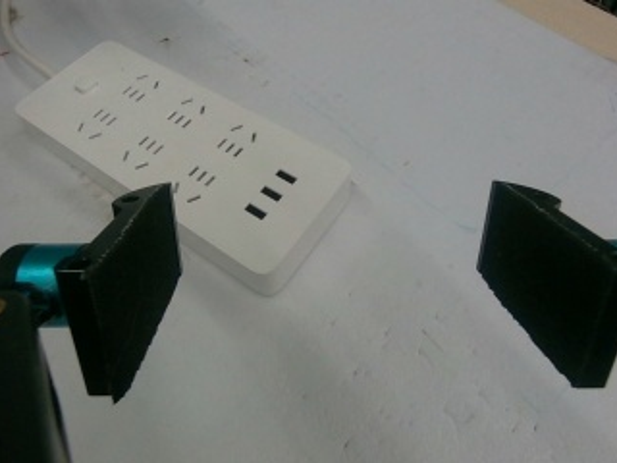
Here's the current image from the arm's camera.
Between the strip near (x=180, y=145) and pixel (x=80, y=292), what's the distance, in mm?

The distance is about 195 mm.

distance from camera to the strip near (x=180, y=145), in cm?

About 25.1 cm.

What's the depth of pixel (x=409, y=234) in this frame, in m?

About 0.252 m from the camera.

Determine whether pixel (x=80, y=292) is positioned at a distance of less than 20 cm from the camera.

Yep

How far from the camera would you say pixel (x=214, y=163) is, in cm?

24.3 cm from the camera.

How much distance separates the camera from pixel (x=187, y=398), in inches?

8.2 in or so.

